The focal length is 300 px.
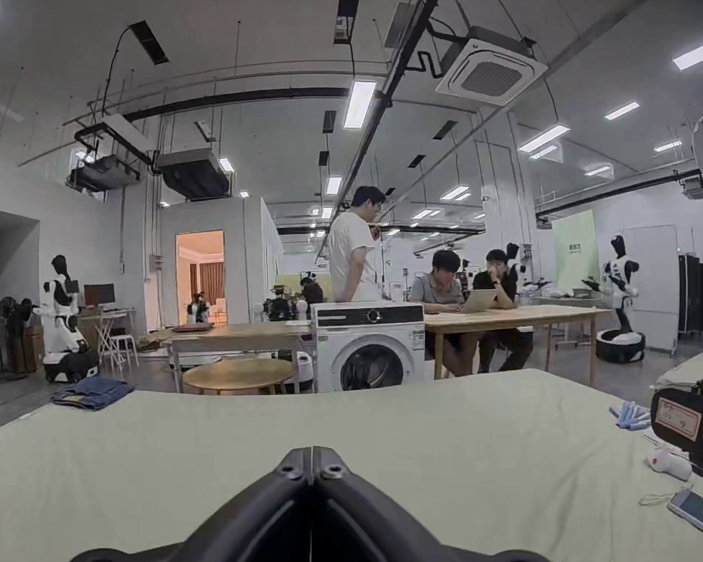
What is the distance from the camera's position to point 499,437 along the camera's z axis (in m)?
0.622

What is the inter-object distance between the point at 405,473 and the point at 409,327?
109.1cm

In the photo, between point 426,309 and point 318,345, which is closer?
point 318,345

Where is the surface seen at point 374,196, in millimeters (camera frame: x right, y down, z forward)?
(184, -634, 2239)

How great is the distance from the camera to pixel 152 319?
205.63 inches

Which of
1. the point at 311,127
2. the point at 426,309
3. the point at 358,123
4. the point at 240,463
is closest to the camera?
the point at 240,463

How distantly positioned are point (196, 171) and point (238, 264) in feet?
7.125

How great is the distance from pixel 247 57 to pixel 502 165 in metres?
5.854

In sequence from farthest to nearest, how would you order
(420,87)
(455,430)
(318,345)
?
1. (420,87)
2. (318,345)
3. (455,430)

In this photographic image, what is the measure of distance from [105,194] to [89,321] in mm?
3186

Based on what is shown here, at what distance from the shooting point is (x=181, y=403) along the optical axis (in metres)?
0.854

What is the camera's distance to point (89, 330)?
131.64 inches

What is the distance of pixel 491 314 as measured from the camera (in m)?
1.981

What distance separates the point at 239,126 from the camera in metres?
6.826

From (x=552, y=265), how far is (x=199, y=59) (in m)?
8.515

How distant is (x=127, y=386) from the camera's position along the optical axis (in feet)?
2.918

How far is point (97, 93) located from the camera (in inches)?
151.10

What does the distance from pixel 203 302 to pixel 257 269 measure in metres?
2.881

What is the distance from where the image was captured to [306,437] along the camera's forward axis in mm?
674

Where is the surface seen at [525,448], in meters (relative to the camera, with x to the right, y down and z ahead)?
(0.411, 0.360, 0.550)

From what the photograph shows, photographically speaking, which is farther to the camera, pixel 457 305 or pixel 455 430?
pixel 457 305

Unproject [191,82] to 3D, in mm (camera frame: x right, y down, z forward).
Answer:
(-2940, -4050, 4612)

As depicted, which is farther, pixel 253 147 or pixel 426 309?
pixel 253 147
